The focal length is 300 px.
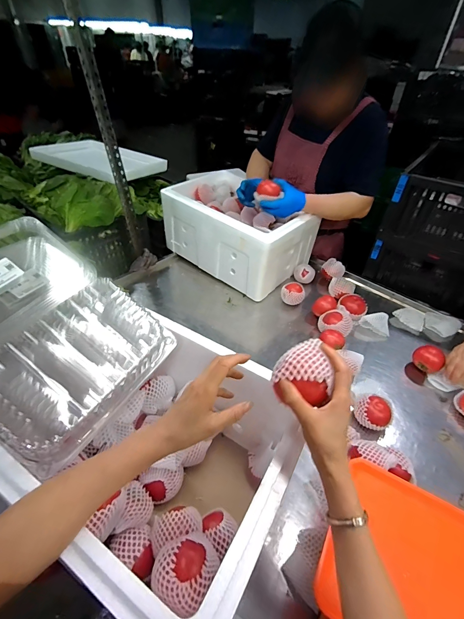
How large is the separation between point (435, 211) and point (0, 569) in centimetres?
115.9

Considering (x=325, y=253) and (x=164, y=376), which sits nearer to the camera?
(x=164, y=376)

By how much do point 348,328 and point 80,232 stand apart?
0.933 m

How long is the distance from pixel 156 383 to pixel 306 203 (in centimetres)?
75.1

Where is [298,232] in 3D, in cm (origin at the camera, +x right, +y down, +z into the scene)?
(22.0, -25.2, 98.3)

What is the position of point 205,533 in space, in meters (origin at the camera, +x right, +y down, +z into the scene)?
(-0.041, 0.351, 0.469)

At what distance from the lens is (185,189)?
1.156 meters

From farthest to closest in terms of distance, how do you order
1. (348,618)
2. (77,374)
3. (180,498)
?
1. (180,498)
2. (77,374)
3. (348,618)

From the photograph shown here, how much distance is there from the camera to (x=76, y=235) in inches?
40.18

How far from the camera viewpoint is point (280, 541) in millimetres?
539

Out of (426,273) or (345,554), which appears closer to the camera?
(345,554)

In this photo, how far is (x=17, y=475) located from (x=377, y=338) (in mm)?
917

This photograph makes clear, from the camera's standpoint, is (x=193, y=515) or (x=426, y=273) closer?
(x=193, y=515)

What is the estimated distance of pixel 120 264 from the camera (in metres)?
1.189

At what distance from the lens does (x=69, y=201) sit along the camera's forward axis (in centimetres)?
103.0

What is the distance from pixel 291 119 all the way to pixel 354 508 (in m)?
1.166

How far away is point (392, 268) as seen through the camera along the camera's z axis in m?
1.056

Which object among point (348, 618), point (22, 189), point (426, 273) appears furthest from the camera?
point (22, 189)

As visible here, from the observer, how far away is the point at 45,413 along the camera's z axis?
39.0 centimetres

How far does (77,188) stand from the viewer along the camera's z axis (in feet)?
3.446

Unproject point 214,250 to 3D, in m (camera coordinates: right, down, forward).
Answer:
(-0.063, -0.211, 1.062)

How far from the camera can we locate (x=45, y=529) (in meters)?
0.277

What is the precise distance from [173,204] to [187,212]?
7.3 centimetres
